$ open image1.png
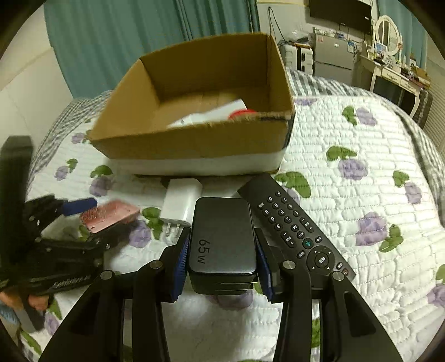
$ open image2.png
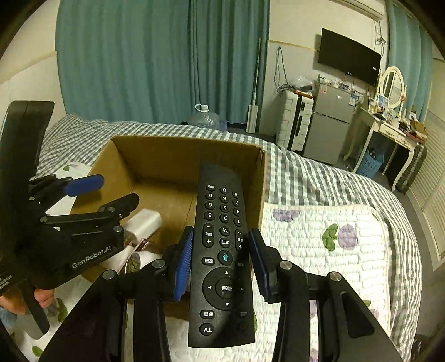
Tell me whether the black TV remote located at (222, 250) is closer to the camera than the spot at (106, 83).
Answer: Yes
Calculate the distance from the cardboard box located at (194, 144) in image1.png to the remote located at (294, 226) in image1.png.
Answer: approx 11.4 cm
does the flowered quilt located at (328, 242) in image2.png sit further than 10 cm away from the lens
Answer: Yes
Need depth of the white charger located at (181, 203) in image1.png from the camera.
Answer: Somewhere near 18.5 cm.
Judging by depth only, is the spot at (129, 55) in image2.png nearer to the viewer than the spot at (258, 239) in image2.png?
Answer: No
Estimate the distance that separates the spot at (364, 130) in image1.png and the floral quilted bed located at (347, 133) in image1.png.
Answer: 4.0 cm
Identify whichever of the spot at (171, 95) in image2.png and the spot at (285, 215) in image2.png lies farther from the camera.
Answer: The spot at (171, 95) in image2.png, I'd say.
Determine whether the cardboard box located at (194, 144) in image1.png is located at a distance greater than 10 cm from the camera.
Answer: Yes
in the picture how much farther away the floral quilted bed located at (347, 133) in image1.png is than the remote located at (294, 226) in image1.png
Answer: Roughly 5.5 cm farther from the camera.
